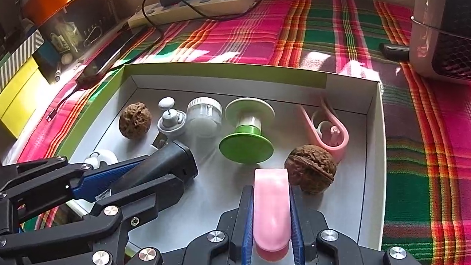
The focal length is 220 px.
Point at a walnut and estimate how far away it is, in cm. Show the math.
Pixel: (310, 166)
Opposite edges: (288, 156), (333, 180)
Size in pixels = √((333 - 288)² + (180 - 156)²) = 51 px
Physical size ≈ 2.9 cm
Depth = focal length · physical size / size in pixels = 220 · 2.9 / 51 = 12.5 cm
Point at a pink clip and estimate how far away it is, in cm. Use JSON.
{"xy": [271, 215], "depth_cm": 9.9}
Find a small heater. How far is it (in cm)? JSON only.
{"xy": [451, 52], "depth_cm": 14.6}
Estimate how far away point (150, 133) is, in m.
0.18
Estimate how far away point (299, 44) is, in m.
0.23
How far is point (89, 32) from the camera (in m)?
0.36
